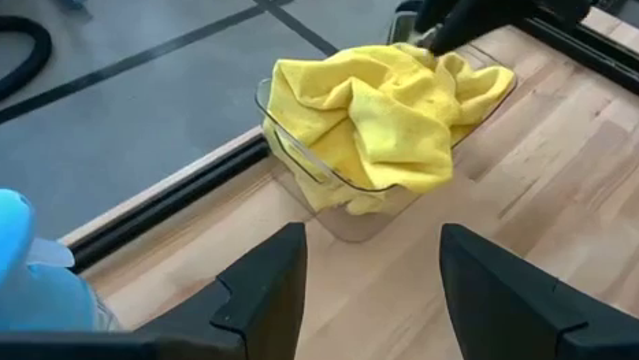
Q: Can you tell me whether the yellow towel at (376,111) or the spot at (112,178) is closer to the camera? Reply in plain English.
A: Of the two, the yellow towel at (376,111) and the spot at (112,178), the one nearest the camera is the yellow towel at (376,111).
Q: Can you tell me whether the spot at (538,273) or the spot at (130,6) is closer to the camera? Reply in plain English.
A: Of the two, the spot at (538,273) and the spot at (130,6), the one nearest the camera is the spot at (538,273).
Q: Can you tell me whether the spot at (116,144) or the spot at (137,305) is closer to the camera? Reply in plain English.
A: Of the two, the spot at (116,144) and the spot at (137,305), the one nearest the camera is the spot at (137,305).
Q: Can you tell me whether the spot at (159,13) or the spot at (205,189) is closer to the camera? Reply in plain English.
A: Of the two, the spot at (159,13) and the spot at (205,189), the one nearest the camera is the spot at (205,189).
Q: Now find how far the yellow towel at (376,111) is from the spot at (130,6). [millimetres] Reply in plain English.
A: The spot at (130,6) and the yellow towel at (376,111) are 2150 millimetres apart.
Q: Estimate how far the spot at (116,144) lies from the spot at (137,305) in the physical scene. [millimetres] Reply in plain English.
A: Between the spot at (137,305) and the spot at (116,144), the distance is 1376 millimetres.
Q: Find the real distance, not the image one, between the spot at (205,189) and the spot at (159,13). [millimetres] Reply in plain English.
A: Going straight from the spot at (205,189) to the spot at (159,13) covers 1968 millimetres.
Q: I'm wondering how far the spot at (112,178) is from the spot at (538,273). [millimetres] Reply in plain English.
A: Measured point to point, the spot at (538,273) and the spot at (112,178) are 1638 millimetres apart.
